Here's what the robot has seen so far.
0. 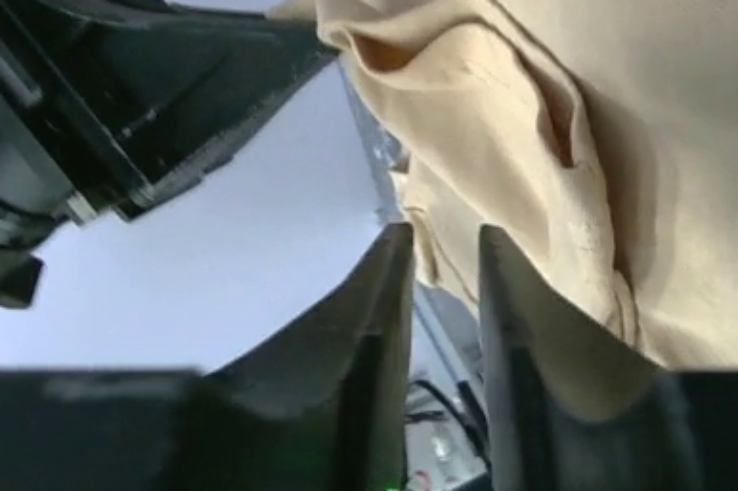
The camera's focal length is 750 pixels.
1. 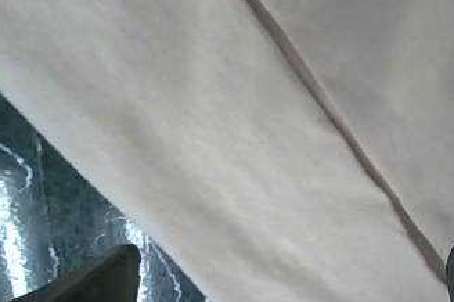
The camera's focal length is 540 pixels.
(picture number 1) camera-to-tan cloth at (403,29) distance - 172 mm
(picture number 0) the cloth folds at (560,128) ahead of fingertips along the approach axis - 36 mm
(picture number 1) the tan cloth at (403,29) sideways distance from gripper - 36 mm to the right
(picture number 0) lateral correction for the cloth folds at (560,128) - right
